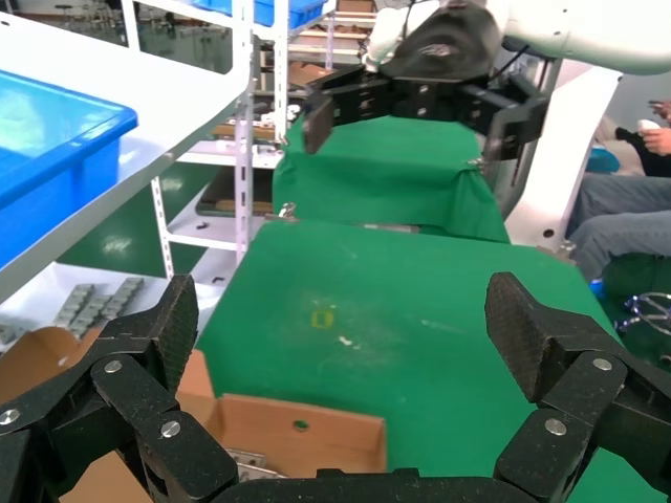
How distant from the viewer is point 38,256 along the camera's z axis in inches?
12.09

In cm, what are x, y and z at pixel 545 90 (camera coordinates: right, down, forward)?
(75.1, -57.8, 168.0)

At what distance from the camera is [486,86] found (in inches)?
12.53

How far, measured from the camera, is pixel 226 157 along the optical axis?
4.956 ft

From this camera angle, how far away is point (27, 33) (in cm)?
65.5

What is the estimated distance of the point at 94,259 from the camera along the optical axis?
6.723 feet

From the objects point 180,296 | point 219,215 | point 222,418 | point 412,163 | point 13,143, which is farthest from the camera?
point 219,215

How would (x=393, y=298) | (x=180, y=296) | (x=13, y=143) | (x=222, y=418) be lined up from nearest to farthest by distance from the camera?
(x=180, y=296) < (x=13, y=143) < (x=222, y=418) < (x=393, y=298)

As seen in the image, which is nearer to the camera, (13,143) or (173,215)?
(13,143)

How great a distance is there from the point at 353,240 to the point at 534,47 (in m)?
0.437

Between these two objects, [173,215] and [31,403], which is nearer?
[31,403]

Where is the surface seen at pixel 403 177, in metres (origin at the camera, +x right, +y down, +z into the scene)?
(0.196, -0.217, 1.356)

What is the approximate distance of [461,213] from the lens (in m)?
1.372

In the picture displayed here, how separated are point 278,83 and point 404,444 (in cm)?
113.5

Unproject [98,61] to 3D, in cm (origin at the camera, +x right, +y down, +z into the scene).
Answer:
(-34.6, -27.7, 64.4)

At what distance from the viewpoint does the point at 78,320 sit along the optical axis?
0.788 metres

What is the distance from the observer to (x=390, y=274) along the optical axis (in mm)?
798

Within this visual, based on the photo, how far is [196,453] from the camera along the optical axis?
80mm

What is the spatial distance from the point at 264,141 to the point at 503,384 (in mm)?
1152

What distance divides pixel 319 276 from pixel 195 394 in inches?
13.43

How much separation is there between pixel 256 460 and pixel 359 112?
36.4 cm

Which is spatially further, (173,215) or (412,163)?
(173,215)

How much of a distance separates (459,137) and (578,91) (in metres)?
0.500
